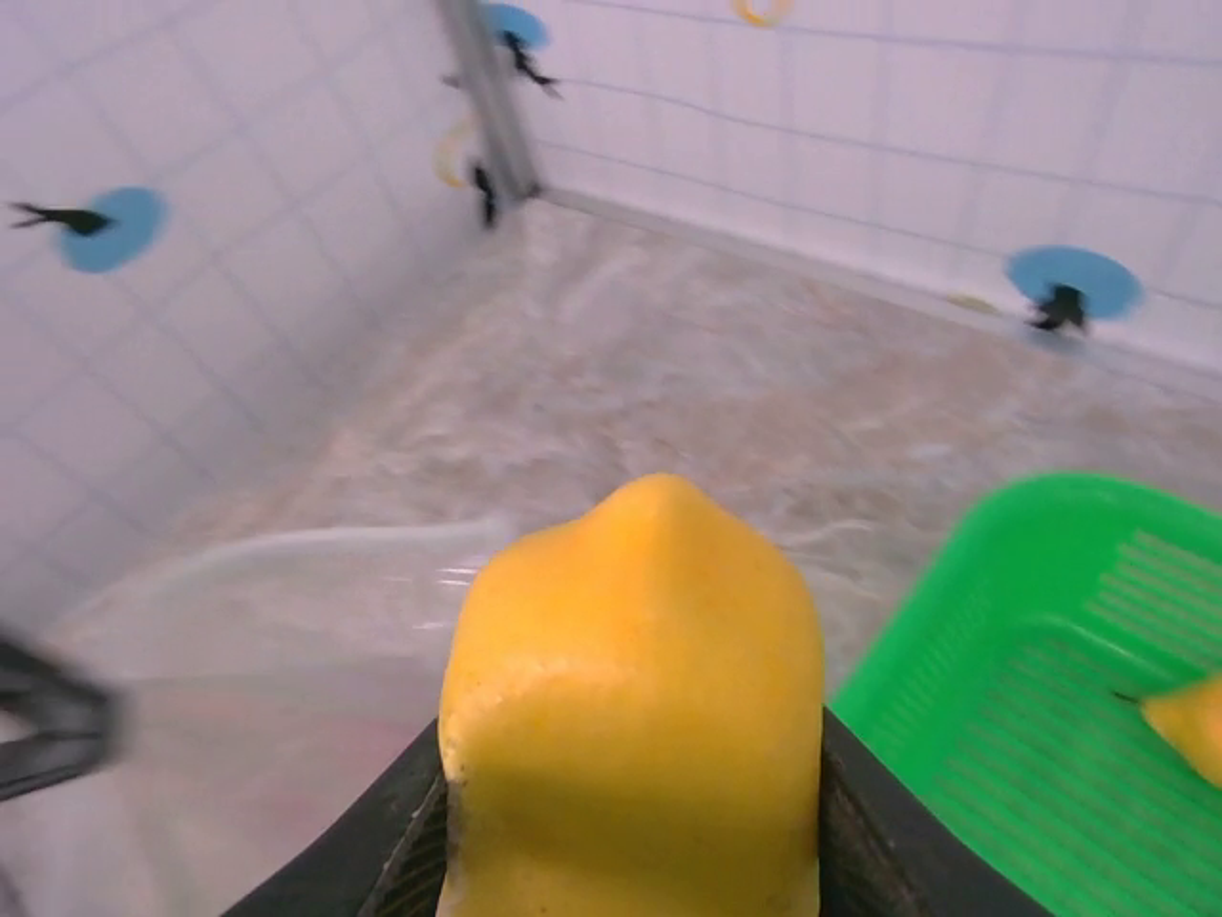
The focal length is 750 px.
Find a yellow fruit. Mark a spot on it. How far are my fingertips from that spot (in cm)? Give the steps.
Where the fingertips would meet: at (634, 732), depth ≈ 9.5 cm
Yellow fruit: at (631, 725), depth ≈ 7.2 cm
Forward = object depth − fingertip depth = 7.2 − 9.5 = -2.3 cm
Right of the fingertips ≈ -0.1 cm
Down from the fingertips ≈ -0.9 cm
Distance = √(forward² + right² + down²) = √((-2.3)² + (-0.1)² + (-0.9)²) = 2.5 cm
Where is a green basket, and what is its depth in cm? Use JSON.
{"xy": [1072, 593], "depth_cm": 40.9}
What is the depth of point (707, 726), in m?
0.073
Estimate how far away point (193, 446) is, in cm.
68.8
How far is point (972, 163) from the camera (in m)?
0.529
